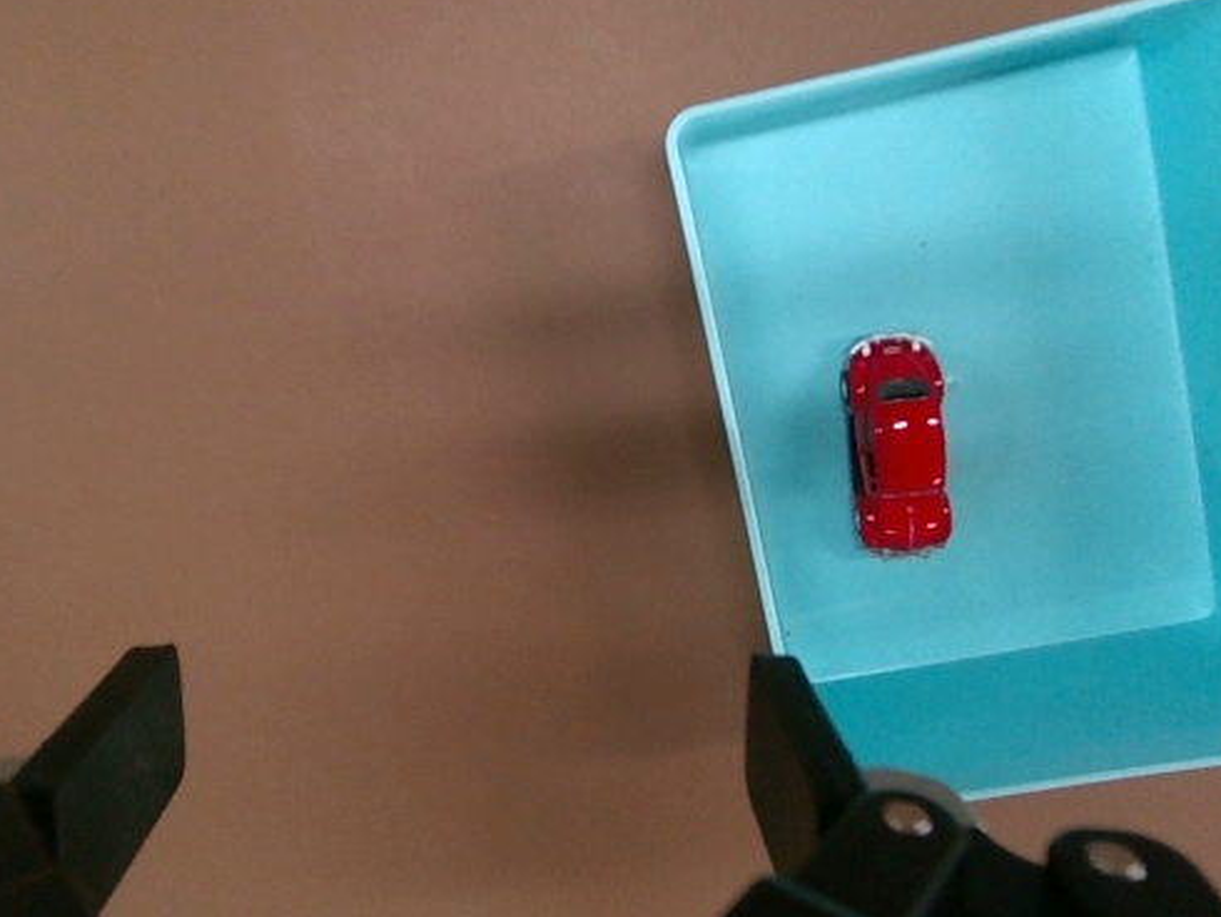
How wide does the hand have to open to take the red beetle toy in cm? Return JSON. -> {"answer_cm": 4.4}
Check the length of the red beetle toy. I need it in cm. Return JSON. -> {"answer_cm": 10.7}
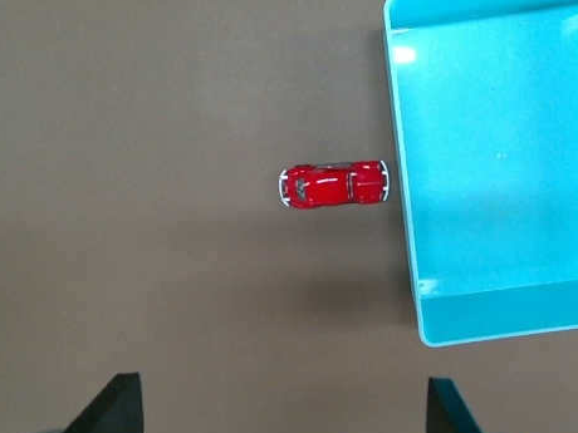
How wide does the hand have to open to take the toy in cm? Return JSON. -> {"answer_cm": 4.2}
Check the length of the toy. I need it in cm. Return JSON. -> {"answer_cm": 11.6}
